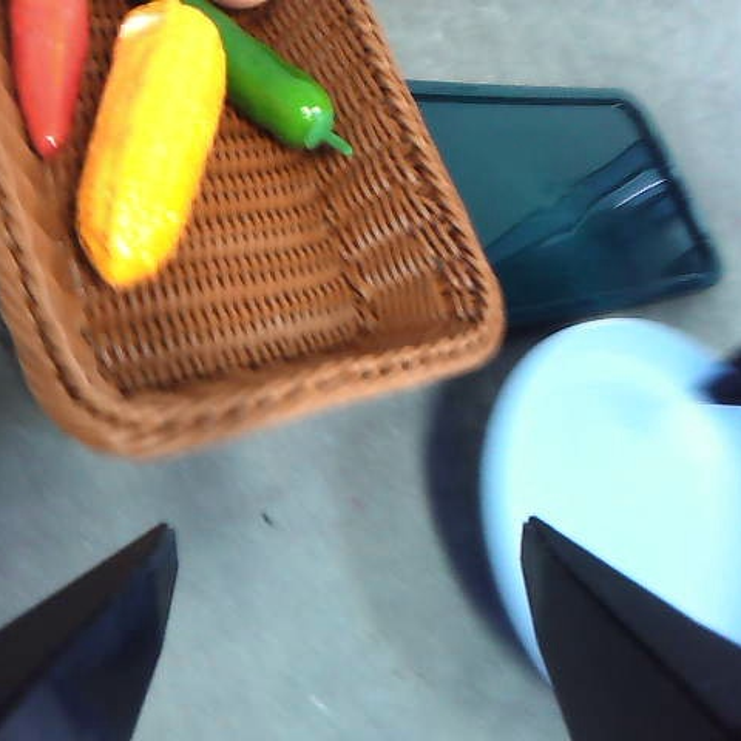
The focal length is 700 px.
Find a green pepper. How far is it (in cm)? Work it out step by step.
Position in the image: (270, 85)
Opposite edges: (241, 111), (281, 57)
Span in pixels = sqrt((281 - 241)^2 + (111 - 57)^2) = 67 px
True span ≈ 3.2 cm
Depth = focal length * true span / span in pixels = 700 * 3.2 / 67 = 33.4 cm
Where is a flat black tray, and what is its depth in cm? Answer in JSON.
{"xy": [556, 186], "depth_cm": 46.2}
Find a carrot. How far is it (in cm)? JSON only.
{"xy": [48, 64], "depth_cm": 28.9}
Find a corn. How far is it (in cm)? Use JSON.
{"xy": [152, 139], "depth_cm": 27.2}
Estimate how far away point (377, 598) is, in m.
0.307
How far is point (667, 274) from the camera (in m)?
0.479
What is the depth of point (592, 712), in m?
0.094
